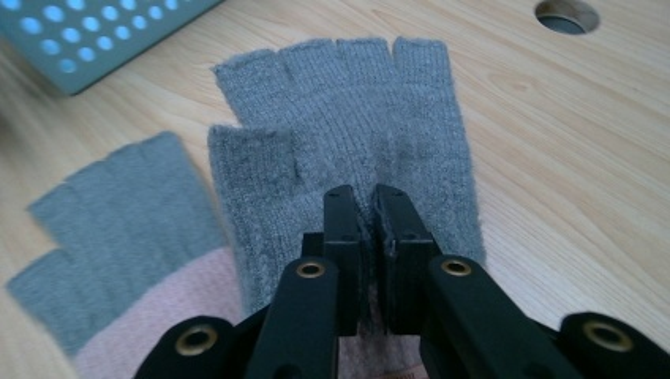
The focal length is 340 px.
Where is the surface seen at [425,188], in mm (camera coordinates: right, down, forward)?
(35, -1, 131)

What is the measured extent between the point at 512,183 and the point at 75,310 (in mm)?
254

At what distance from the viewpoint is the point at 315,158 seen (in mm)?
126

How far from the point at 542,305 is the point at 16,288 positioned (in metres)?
0.274

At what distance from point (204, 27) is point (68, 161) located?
0.150 m

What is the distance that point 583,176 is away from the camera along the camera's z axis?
8.28 inches

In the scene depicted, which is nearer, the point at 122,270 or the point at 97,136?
the point at 122,270

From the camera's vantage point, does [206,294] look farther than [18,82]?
No

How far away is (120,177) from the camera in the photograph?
0.705 ft

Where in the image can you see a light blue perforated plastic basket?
[95,30]

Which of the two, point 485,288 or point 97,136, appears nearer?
point 485,288

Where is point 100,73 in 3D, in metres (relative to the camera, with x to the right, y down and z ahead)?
(-0.176, -0.088, 0.256)

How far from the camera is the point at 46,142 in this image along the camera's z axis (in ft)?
0.762

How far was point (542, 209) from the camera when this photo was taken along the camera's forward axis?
0.658ft

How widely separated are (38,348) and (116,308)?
3.8 cm

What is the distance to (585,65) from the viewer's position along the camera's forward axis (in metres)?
0.255

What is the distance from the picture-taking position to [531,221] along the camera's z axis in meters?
0.197

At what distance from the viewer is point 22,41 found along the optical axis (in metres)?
0.213
